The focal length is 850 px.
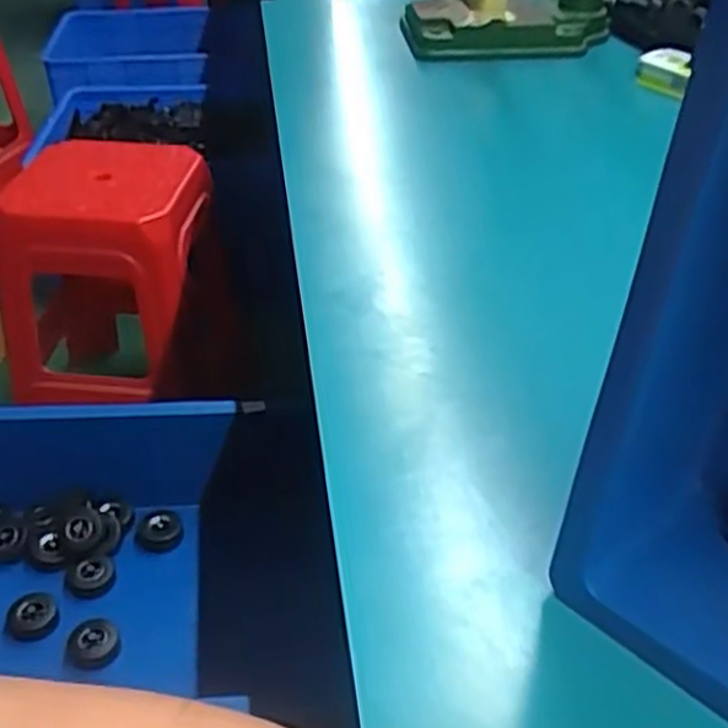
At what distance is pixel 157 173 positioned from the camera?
1571mm

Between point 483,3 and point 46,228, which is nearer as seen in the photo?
point 483,3

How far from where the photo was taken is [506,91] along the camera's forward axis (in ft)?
3.819

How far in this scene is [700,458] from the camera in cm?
45.0

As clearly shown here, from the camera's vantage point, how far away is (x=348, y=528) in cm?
45.2

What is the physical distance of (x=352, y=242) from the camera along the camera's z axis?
2.369 ft

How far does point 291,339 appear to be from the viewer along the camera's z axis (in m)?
2.072

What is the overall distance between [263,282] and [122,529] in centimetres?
124.0

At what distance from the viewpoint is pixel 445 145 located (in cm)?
119.0

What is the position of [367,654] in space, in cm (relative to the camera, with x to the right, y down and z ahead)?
(0.2, 13.4, 39.3)

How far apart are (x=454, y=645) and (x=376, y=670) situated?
1.49 inches

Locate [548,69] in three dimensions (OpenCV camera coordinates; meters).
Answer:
(0.251, -0.401, 1.159)

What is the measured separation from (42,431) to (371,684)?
52.2 centimetres

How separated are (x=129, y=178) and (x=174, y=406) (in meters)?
0.942

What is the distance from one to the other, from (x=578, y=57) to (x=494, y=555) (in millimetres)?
904

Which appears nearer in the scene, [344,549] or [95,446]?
[344,549]

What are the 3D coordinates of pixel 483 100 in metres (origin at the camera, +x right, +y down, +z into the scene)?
(0.162, -0.360, 1.163)

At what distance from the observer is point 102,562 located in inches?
29.57

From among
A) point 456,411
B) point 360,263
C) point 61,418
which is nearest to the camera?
point 456,411

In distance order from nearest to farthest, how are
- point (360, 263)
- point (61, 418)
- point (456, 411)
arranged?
1. point (456, 411)
2. point (360, 263)
3. point (61, 418)

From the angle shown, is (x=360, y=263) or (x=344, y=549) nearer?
(x=344, y=549)

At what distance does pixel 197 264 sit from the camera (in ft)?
6.359

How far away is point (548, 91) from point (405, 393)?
2.517 ft
